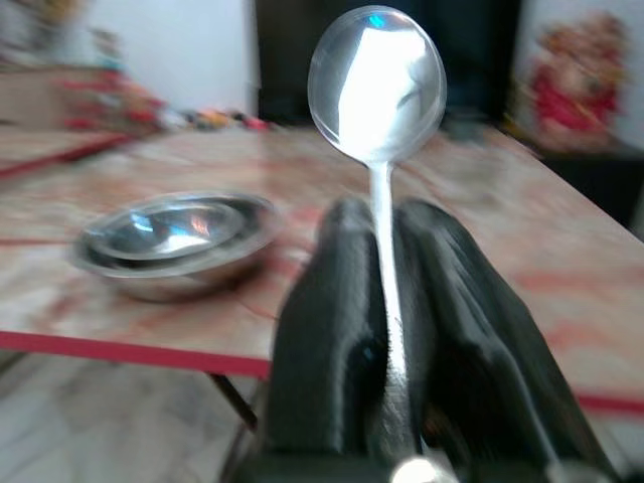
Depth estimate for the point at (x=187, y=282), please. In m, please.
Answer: 0.307 m
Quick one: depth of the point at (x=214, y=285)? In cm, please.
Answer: 32.4 cm
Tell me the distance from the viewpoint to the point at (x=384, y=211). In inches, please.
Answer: 4.2 in
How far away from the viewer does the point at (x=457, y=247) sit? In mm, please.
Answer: 71 mm
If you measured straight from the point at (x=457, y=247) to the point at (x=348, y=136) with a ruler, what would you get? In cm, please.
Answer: 6.1 cm
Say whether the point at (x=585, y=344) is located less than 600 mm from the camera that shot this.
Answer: yep
